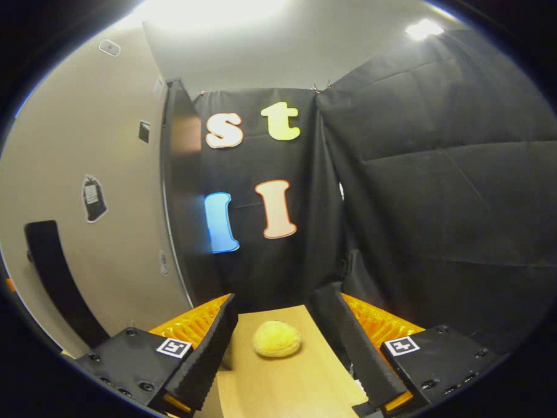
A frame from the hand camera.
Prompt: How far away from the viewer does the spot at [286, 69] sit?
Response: The camera sees the spot at [286, 69] at a depth of 105.8 cm.

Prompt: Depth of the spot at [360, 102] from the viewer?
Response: The distance between the camera and the spot at [360, 102] comes out to 71.7 cm.

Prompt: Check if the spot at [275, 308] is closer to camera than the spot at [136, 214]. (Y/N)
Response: N

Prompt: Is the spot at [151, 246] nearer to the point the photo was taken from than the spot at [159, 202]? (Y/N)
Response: Y

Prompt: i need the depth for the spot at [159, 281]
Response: From the viewpoint of this photo, the spot at [159, 281] is 27.1 cm away.

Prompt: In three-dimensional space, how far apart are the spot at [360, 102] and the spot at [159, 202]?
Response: The 3D distance between the spot at [360, 102] and the spot at [159, 202] comes to 89.4 cm.

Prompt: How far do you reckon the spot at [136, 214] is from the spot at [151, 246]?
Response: In the real scene, the spot at [136, 214] and the spot at [151, 246] are separated by 6.8 cm, point to point.

